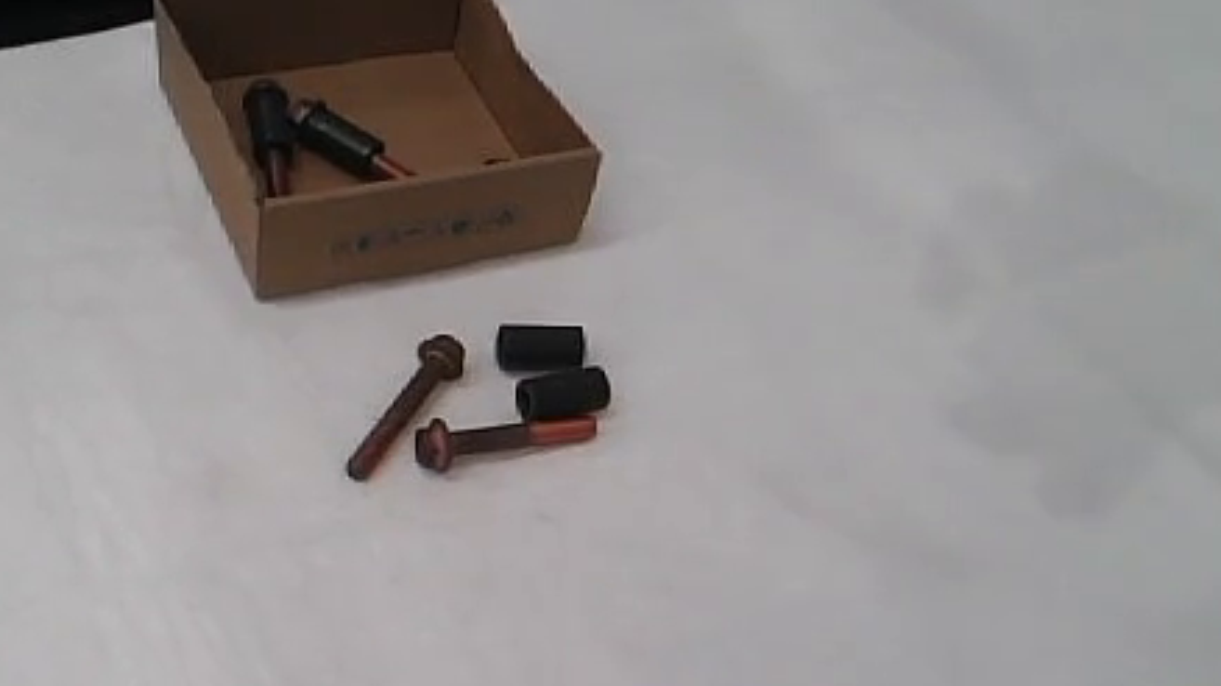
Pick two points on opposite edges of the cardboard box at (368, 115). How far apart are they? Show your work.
True size ≈ 15.3 cm
Edges: (191, 145), (546, 87)
Apparent size = √((546 − 191)² + (145 − 87)²) = 360 px
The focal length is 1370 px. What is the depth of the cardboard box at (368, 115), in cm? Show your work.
Distance = focal length × true size / apparent size = 1370 × 15.3 / 360 = 58.2 cm
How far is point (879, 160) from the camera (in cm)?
64.1
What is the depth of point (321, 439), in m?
0.505
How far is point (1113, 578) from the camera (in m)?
0.511
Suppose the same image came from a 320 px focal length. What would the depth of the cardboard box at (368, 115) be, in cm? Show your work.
Distance = focal length × true size / apparent size = 320 × 15.3 / 360 = 13.6 cm
